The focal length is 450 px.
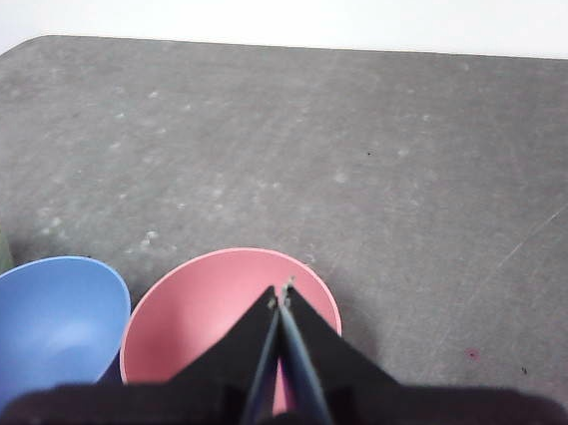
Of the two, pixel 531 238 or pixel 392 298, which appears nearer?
pixel 392 298

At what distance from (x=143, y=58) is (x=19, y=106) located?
22.2 cm

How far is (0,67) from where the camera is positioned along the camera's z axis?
844 mm

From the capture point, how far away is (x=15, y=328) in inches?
14.76

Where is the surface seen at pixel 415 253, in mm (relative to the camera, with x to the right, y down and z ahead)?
(125, 39, 429)

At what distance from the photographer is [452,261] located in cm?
41.8

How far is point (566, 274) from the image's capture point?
39.6cm

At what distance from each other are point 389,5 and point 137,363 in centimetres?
63.2

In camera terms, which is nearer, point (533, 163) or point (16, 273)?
point (16, 273)

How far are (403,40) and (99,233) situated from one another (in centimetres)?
54.8

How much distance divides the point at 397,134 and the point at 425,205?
133mm

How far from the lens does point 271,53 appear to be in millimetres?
778

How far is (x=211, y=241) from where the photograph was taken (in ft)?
1.532

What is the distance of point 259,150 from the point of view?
0.575m

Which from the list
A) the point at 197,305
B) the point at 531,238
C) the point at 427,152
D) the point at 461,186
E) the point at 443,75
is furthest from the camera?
the point at 443,75

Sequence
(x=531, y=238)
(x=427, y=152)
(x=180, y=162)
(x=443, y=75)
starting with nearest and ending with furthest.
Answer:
(x=531, y=238), (x=427, y=152), (x=180, y=162), (x=443, y=75)

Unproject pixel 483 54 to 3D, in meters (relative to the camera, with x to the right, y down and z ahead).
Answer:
(0.309, -0.245, 0.702)

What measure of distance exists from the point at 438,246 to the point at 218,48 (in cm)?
56.9

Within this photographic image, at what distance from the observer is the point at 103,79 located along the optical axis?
0.767m

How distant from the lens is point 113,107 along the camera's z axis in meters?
0.692

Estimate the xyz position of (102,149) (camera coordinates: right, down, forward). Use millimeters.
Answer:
(-247, -86, 611)

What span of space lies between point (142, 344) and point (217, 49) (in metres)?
0.629

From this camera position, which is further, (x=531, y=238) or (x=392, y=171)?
(x=392, y=171)
